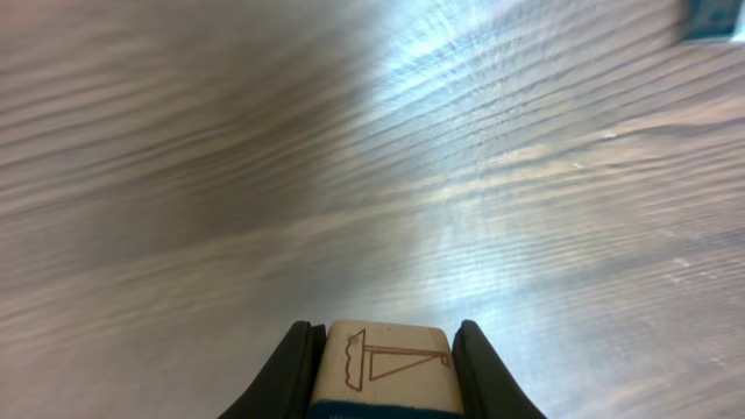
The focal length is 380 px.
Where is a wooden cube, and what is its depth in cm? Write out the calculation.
Pixel: (387, 371)
Endpoints: (319, 369), (454, 369)
Span in the image = 454 - 319 = 135 px
True span ≈ 2.8 cm
Distance from the camera = focal length · true span / span in the image = 380 · 2.8 / 135 = 7.9 cm
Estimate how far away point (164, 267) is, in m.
0.193
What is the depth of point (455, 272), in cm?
20.2
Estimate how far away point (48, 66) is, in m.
0.160
